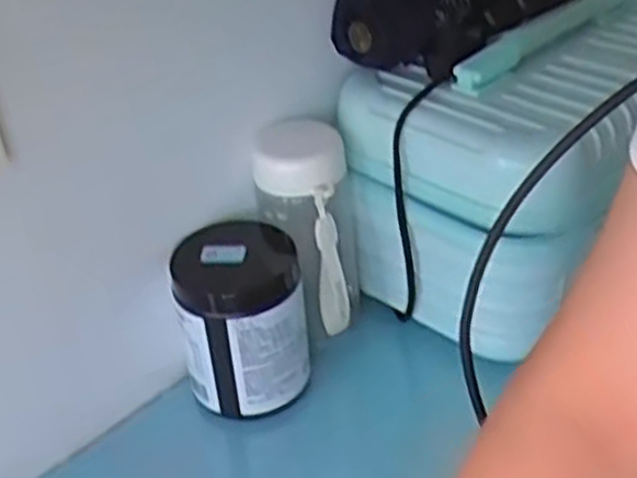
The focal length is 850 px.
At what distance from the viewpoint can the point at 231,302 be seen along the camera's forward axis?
55.8cm

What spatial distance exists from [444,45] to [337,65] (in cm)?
8.3

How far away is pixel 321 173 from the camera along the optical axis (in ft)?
1.899

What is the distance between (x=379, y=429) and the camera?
661 mm

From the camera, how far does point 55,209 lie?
1.751ft

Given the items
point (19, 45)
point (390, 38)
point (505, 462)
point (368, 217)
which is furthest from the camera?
point (368, 217)

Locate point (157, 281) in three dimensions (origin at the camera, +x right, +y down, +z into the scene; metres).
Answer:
(-0.118, 0.031, 0.621)

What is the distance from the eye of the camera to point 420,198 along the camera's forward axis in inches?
23.04

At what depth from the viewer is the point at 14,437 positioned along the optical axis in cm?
59.5

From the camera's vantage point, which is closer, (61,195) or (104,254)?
(61,195)

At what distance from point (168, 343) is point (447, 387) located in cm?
22.1

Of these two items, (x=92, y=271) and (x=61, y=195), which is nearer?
(x=61, y=195)

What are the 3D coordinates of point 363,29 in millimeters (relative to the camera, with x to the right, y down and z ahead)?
(31, -143, 583)

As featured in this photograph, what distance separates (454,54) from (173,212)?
23.1 cm

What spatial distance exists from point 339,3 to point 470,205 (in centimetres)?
17.3

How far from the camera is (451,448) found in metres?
0.675

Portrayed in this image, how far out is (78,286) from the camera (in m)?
0.582

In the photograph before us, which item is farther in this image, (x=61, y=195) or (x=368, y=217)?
(x=368, y=217)

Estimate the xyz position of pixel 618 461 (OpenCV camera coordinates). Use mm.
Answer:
(112, 83, 323)

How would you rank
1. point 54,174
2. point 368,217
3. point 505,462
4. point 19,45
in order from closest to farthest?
point 505,462
point 19,45
point 54,174
point 368,217

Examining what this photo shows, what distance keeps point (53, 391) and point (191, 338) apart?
0.111 metres

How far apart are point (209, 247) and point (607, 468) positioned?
323mm

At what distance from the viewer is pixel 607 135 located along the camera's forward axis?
0.558 metres
